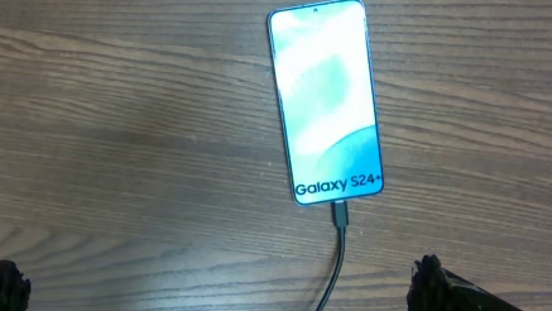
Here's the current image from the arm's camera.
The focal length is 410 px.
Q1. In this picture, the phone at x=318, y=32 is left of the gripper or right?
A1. right

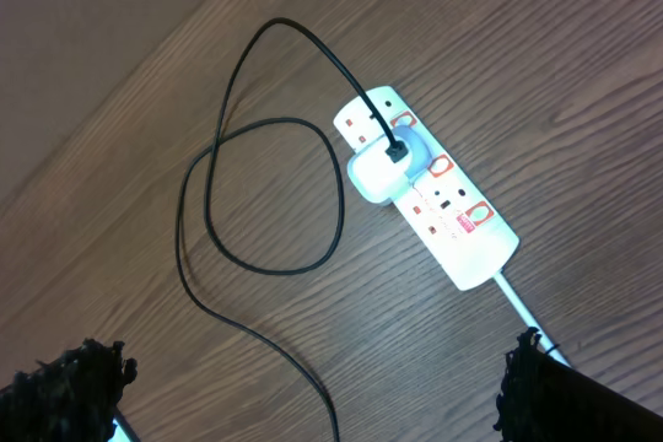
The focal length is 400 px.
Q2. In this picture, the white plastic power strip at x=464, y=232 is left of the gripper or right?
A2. right

